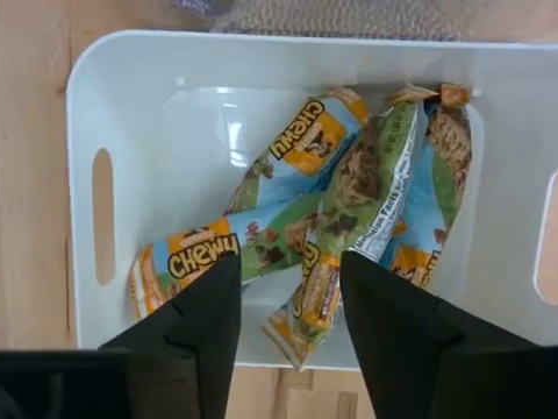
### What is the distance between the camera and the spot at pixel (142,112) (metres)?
About 0.183 m from the camera.

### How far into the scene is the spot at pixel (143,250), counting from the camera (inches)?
That's 7.1 in.

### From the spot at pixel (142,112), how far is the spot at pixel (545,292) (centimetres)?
Somewhere around 24.6 cm.

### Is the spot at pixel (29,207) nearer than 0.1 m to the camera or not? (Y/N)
N.

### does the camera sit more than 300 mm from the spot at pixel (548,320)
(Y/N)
N.

